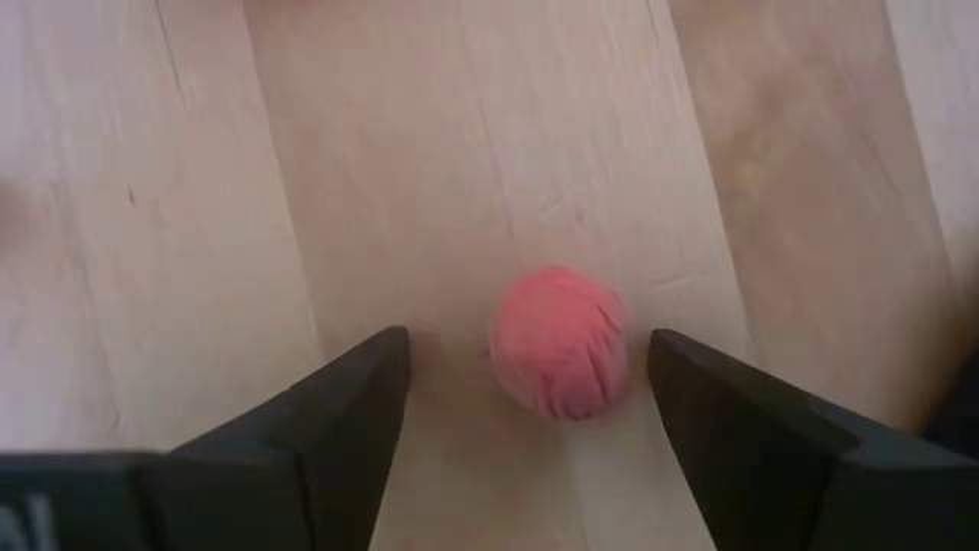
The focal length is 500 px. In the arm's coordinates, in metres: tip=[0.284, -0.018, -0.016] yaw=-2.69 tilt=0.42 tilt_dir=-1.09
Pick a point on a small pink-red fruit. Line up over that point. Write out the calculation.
Small pink-red fruit: at (557, 343)
Going straight down, the gripper lands at: (535, 357)
Gap right in the image ≈ 0.003 m
Gap up in the image ≈ 0.004 m
Image right, in the arm's axes = (cos(yaw), sin(yaw)) = (cos(-2.69), sin(-2.69)) = (-0.900, -0.436)
Image up, in the arm's axes = (-sin(yaw), cos(yaw)) = (0.436, -0.900)
Move = gap right × image right + gap up × image up = 0.003 × (-0.900, -0.436) + 0.004 × (0.436, -0.900) = (-0.001, -0.005) m
Goal = tip + move = (0.284, -0.018) + (-0.001, -0.005) = (0.283, -0.023) m
Distance to move = √((-0.001)² + (-0.005)²) = 0.005 m
Lined up already (within 0.02 m)? 0.005 < 0.02, so yes
